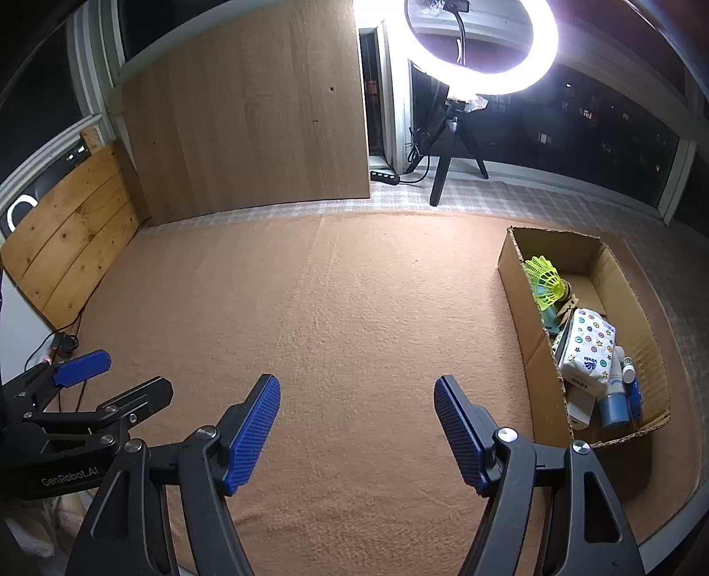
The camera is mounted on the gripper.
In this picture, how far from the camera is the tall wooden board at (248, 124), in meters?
0.40
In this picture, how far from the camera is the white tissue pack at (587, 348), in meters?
0.19
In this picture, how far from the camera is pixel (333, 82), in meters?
0.35
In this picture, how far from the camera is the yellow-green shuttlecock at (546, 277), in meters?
0.27
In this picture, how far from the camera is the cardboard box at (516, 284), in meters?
0.29
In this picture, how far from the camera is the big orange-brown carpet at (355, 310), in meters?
0.33
